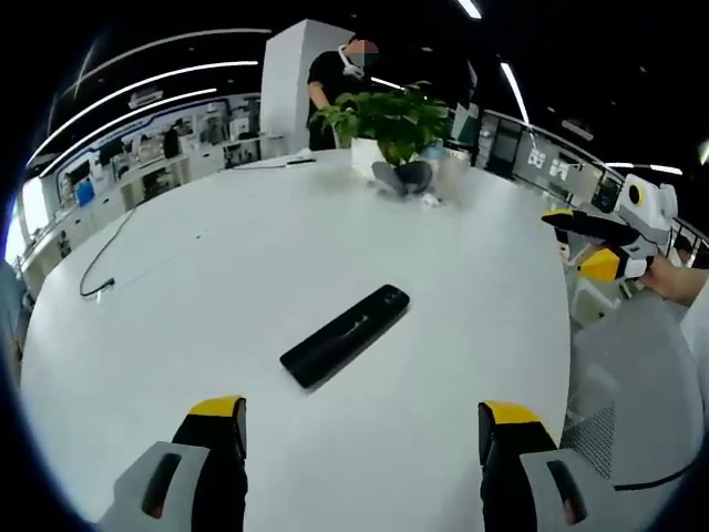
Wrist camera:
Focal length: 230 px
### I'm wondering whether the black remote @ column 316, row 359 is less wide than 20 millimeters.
no

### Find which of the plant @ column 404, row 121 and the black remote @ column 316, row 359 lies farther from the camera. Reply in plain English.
Between the plant @ column 404, row 121 and the black remote @ column 316, row 359, the greater distance from the camera belongs to the plant.

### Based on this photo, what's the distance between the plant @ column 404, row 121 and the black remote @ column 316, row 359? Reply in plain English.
The direct distance between the plant @ column 404, row 121 and the black remote @ column 316, row 359 works out to 568 millimeters.

